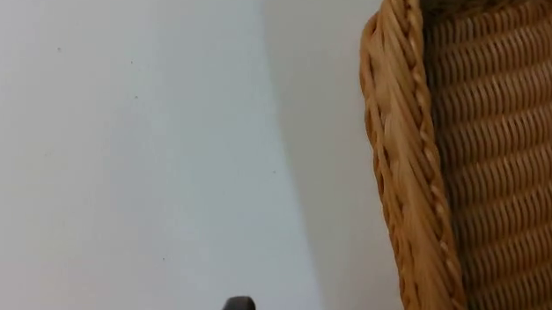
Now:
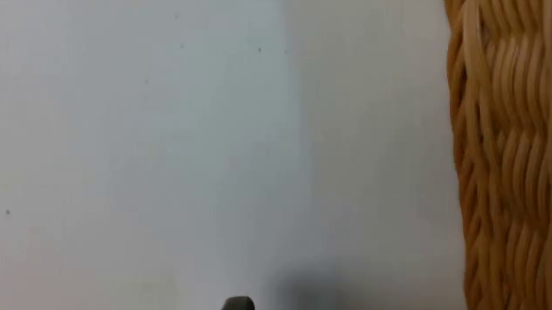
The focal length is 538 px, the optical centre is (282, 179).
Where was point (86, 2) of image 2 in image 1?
[197, 150]
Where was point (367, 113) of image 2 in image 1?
[338, 190]
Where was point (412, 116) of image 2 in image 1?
[363, 190]
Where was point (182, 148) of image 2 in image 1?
[243, 215]
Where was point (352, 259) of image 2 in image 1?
[337, 272]
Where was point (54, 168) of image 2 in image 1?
[185, 229]
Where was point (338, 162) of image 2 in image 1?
[324, 218]
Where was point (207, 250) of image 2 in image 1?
[258, 268]
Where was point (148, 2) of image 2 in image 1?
[224, 147]
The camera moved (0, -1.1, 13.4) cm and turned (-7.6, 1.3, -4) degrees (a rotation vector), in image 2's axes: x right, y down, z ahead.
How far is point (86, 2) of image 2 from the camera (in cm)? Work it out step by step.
Match in image 1: (197, 150)
Lens distortion: small
Corrected for the turn = (197, 150) rotated by (7.6, -1.3, 4) degrees = (188, 71)
Parallax in x = 188 − 86 = 102 px
Pixels from centre = 188 − 282 = -94 px
Depth = (focal length × move right − pixels from centre × move ahead) ÷ parallax = (538 × 0 − (-94) × 13.4) ÷ 102 = (0 − (-1259.6)) ÷ 102 = 1259.6 ÷ 102 = 12.3 cm
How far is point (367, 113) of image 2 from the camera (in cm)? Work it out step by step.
Match in image 1: (338, 190)
Lens distortion: small
Corrected for the turn = (338, 190) rotated by (7.6, -1.3, 4) degrees = (328, 122)
Parallax in x = 328 − 367 = -39 px
Pixels from centre = 328 − 282 = 46 px
Depth = (focal length × move right − pixels from centre × move ahead) ÷ parallax = (538 × 0 − 46 × 13.4) ÷ (-39) = (0 − 616.4) ÷ (-39) = -616.4 ÷ (-39) = 15.8 cm
